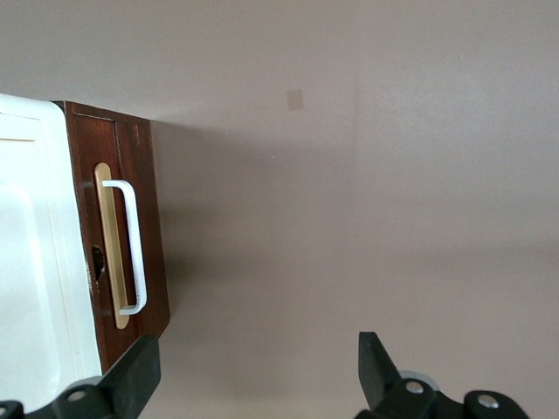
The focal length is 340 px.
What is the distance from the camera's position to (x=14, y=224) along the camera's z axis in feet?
0.900

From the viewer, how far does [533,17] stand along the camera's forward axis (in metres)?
0.487

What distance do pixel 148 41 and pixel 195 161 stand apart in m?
0.190

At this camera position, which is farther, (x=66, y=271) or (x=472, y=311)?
(x=472, y=311)

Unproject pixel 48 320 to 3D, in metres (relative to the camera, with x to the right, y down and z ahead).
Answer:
(-0.213, 0.097, 0.307)

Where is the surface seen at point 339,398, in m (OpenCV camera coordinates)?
(0.105, 0.338, 0.618)

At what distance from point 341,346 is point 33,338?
0.460 m

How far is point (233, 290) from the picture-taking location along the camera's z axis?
22.84 inches

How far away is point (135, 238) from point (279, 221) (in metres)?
0.225

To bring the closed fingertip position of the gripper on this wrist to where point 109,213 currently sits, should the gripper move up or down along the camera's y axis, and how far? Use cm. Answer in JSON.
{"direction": "up", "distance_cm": 5.3}

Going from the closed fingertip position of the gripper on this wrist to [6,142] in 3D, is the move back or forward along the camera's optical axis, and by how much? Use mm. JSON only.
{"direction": "forward", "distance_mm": 106}

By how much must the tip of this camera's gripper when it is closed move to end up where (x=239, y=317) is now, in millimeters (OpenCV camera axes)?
(-62, 127, 426)

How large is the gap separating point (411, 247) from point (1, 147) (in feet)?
1.755

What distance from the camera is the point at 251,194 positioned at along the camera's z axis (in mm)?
547

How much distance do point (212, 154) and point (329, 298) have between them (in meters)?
0.310

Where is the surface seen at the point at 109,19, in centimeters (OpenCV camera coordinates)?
(-25.6, -28.9, 50.0)

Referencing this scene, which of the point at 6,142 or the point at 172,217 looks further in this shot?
the point at 172,217

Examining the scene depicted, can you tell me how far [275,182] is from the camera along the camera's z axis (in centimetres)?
54.2

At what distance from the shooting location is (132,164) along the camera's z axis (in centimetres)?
47.0

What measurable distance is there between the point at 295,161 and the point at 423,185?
0.678ft

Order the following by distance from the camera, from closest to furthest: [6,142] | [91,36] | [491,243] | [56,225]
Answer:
[6,142] → [56,225] → [91,36] → [491,243]

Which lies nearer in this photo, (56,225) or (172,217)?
(56,225)

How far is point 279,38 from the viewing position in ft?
1.639

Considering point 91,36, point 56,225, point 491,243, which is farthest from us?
point 491,243

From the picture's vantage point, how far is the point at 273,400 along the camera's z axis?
62.2cm

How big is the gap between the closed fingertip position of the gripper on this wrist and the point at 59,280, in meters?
0.256

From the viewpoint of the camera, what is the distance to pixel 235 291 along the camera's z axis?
0.580 metres
